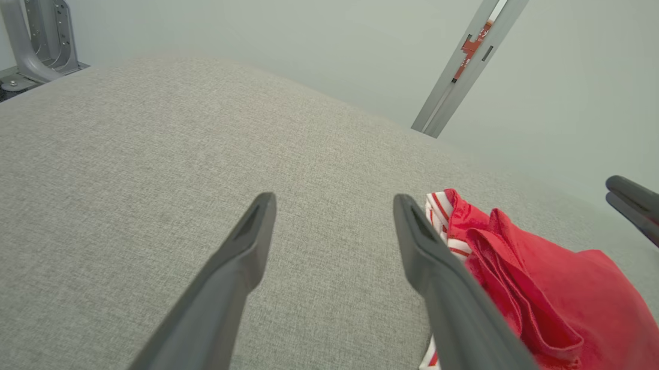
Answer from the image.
Report the point-to-point distance between point 435,254 and the garment seen at 571,304. Give it in cm. Roughly is fine. Write numbers in words.
Answer: Twenty-one centimetres.
What's the depth of the garment seen at 571,304 in this frame, in cm? Roughly is fine. Write numbers in words.
Answer: Twenty-one centimetres.
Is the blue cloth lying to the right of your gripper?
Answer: There is cloth on the right, but it's red with some white stripes, not blue.
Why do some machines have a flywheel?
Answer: A flywheel stores rotational energy, which helps keep the machine's speed steady.
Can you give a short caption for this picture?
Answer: Gripper above a pale surface with crumpled red cloth
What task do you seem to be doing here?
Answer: It looks like you are handling a piece of red fabric, perhaps to fold or straighten it.
